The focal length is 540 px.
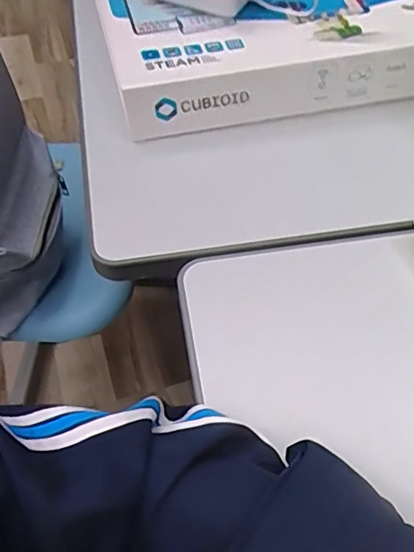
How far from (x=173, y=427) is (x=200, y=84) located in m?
0.33

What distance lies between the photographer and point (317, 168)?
60.8 cm

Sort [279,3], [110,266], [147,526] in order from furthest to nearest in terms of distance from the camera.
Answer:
1. [279,3]
2. [110,266]
3. [147,526]

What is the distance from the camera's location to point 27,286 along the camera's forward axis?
2.468 feet

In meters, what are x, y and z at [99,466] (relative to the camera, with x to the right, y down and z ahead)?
(-0.060, 0.108, 0.295)

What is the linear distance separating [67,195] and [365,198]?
16.23 inches

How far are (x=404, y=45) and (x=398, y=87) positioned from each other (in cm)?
3.8

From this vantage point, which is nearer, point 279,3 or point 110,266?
point 110,266

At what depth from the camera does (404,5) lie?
1.987 feet

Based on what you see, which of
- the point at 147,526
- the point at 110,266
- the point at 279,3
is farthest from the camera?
the point at 279,3

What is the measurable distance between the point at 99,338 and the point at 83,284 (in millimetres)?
373

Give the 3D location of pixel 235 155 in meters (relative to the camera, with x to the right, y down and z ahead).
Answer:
(0.032, -0.116, 0.586)

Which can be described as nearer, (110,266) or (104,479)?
(104,479)

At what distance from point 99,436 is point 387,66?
1.513 ft

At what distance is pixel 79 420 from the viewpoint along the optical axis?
0.32 m

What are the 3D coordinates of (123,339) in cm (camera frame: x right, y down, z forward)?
(-17.4, 14.4, 116.8)

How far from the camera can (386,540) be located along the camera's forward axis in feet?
0.82

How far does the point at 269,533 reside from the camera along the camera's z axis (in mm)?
255

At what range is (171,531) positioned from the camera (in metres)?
0.28

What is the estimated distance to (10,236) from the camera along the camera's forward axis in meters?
0.67

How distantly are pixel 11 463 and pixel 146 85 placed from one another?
14.08 inches

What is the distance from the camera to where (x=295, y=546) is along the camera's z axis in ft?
0.81
